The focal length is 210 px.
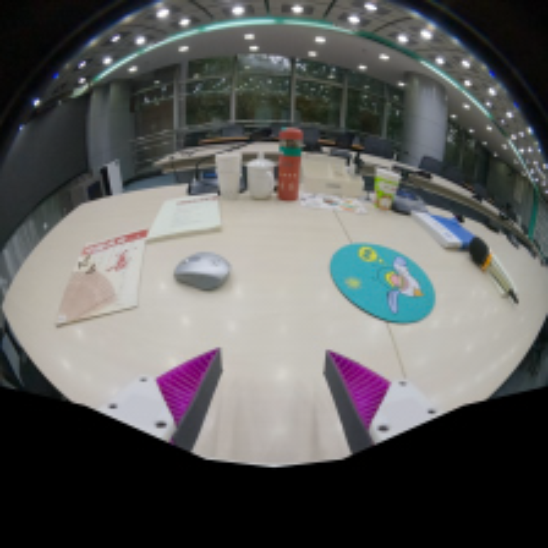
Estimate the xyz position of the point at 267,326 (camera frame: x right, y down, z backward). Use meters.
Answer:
(-0.008, 0.070, -0.275)

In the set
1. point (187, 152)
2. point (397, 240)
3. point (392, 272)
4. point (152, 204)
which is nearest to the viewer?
point (392, 272)

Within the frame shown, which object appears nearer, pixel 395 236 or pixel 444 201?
pixel 395 236

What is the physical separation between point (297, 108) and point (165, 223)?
5.277 m

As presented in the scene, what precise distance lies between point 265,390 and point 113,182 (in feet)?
15.326

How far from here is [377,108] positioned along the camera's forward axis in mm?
3884

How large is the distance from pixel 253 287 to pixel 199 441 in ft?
0.772

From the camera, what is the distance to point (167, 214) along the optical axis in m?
0.527

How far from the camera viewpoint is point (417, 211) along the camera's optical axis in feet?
2.046

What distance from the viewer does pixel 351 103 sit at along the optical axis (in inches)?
152.43

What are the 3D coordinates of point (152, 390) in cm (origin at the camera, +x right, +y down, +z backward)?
(-6.2, 6.0, -8.4)

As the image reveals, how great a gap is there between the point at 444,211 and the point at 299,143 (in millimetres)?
832

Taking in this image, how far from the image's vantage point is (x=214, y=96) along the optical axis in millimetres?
3511

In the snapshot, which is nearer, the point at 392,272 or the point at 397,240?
the point at 392,272

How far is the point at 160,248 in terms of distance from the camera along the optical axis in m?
0.411

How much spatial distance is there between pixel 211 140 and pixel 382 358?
3839 mm

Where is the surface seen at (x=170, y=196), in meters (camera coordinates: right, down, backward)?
(-0.376, -0.275, -0.672)

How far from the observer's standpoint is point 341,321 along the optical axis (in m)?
0.283

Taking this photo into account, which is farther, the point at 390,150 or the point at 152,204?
the point at 390,150

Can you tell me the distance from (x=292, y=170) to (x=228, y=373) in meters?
0.542

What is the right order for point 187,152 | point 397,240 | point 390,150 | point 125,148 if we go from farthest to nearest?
1. point 125,148
2. point 390,150
3. point 187,152
4. point 397,240

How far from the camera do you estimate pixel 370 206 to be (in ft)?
2.125

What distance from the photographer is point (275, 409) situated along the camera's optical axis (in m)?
0.189
